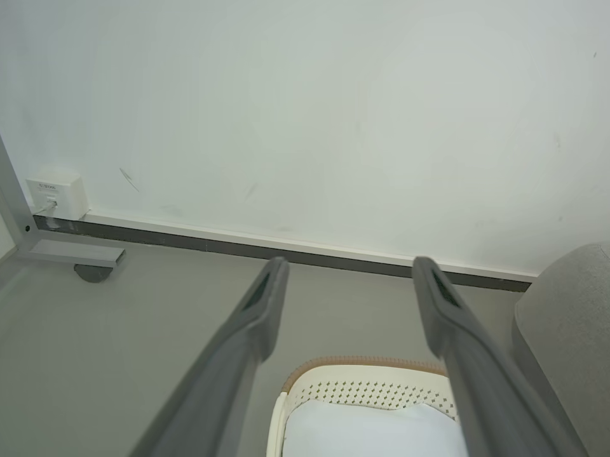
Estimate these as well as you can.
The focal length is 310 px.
Please tell me the depth of the spot at 569,110 as seen from the camera.
A) 572 millimetres
B) 296 millimetres
C) 153 millimetres
D) 1103 millimetres
Answer:
A
Is the spot at 0,286 in front of the spot at 133,402, as seen from the camera?
A) No
B) Yes
Answer:
A
Which is closer to where the photo was taken from, the spot at 307,381 or the spot at 251,188?
A) the spot at 251,188
B) the spot at 307,381
Answer:
B
the depth at the spot at 450,94?
A) 368 millimetres
B) 582 millimetres
C) 232 millimetres
Answer:
B
